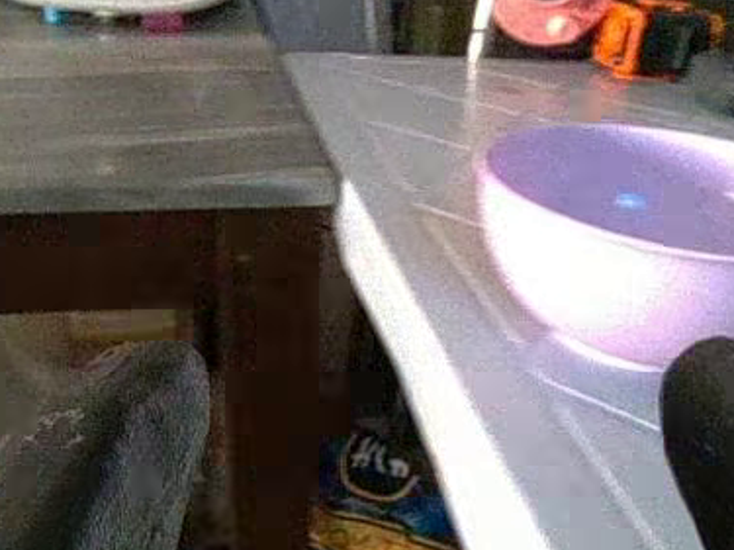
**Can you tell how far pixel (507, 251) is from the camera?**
Close to 27.5 cm.

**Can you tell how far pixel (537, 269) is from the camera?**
Close to 26.3 cm.

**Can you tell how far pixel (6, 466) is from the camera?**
Close to 6.7 cm.

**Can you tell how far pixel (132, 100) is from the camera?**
Close to 55.4 cm.

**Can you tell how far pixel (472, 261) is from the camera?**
Close to 36.1 cm.

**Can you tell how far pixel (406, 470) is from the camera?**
Close to 91.9 cm.

